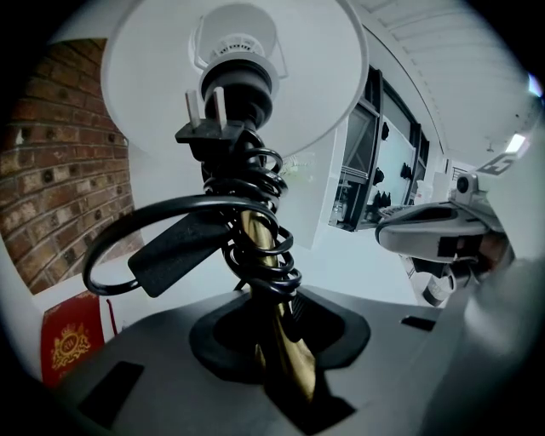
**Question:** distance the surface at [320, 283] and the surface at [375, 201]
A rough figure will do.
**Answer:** around 77 in

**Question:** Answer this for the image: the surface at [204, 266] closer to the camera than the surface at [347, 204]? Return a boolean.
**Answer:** true

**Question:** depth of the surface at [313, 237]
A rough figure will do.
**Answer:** around 16 in

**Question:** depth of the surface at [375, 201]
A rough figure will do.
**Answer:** around 63 in

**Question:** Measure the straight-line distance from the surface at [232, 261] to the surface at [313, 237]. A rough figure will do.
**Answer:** around 14 in

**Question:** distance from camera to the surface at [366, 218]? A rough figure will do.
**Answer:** around 72 in

